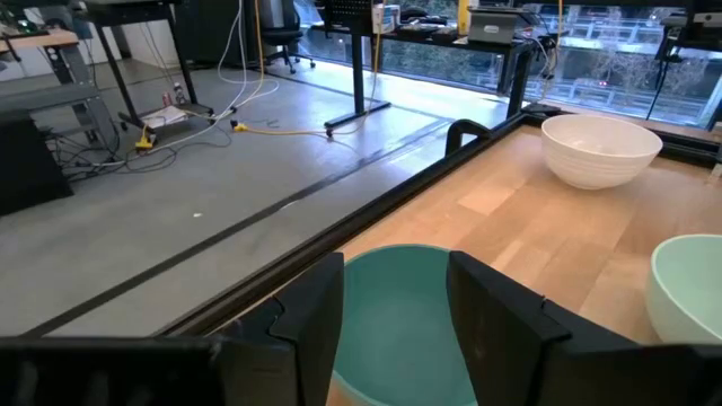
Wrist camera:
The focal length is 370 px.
In this photo, does the point at (272,177) lie less than 1 meter from the point the shot was taken from?
No
which of the point at (156,114) and the point at (385,372) does the camera see from farther away
point at (156,114)
If you measured straight from the point at (156,114) to the point at (75,203) with a ruler, what would you get (metres)? Roughly is fine.
1.1
